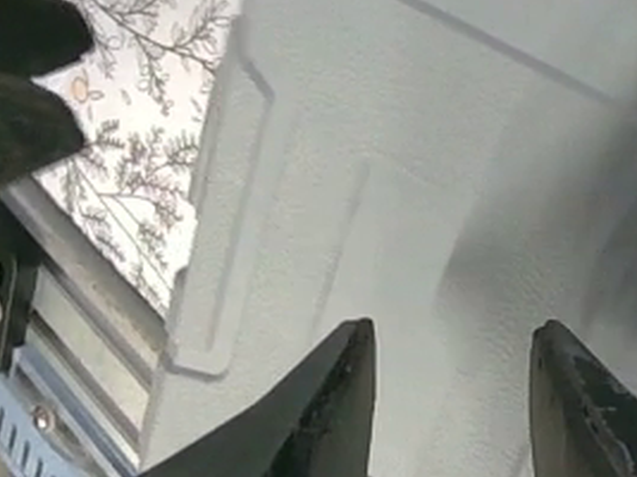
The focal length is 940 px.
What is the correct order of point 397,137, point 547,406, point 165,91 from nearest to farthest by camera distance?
point 547,406, point 397,137, point 165,91

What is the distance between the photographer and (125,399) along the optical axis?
0.359 meters

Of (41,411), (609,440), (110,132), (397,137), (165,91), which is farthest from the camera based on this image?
(41,411)

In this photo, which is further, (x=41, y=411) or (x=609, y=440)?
(x=41, y=411)

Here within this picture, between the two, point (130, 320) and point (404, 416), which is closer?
point (404, 416)

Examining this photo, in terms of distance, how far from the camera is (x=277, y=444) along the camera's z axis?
9.4 cm

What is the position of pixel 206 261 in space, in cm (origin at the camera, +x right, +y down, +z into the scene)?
(-2.3, 0.5, 20.6)

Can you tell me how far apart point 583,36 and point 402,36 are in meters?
0.034

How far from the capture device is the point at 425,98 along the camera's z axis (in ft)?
0.525

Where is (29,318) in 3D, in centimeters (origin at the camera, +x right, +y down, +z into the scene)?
(-11.6, 3.2, 40.1)

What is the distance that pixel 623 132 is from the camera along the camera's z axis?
0.138 meters

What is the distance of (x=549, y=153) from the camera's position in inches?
5.80

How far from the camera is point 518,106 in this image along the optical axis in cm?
14.8

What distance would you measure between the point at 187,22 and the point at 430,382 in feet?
0.522

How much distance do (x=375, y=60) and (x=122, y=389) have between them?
22.9cm

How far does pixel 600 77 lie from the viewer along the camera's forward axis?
0.453 feet

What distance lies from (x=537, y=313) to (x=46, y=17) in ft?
0.446

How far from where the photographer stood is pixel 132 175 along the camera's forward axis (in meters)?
0.327

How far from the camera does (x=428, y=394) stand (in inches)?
7.02

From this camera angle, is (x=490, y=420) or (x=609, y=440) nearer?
(x=609, y=440)

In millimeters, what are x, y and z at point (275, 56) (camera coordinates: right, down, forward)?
(-8, -35, 179)

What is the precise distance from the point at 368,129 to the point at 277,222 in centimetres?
3.1

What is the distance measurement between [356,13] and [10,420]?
31.9 cm
